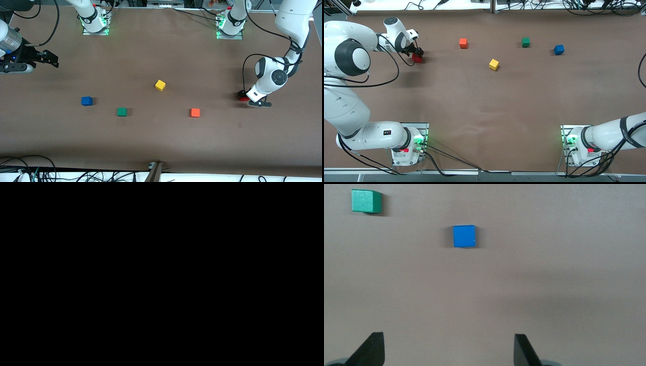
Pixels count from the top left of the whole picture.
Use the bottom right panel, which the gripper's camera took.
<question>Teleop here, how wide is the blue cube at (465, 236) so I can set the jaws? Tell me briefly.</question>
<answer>Close to 5.2 cm.</answer>
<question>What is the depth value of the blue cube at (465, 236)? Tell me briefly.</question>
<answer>Roughly 51.3 cm from the viewpoint.</answer>
